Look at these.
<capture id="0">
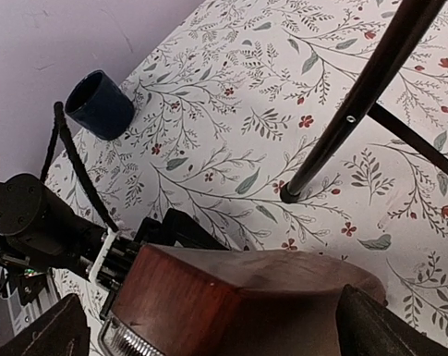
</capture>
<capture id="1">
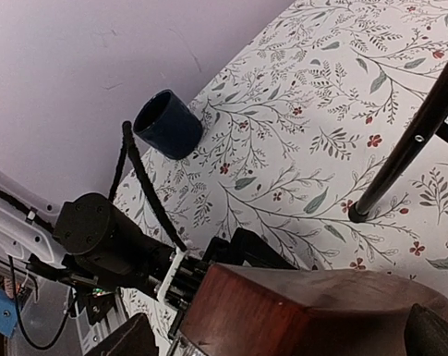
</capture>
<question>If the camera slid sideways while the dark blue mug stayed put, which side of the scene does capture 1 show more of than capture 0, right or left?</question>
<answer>Left.</answer>
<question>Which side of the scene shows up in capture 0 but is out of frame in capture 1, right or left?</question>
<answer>Right.</answer>
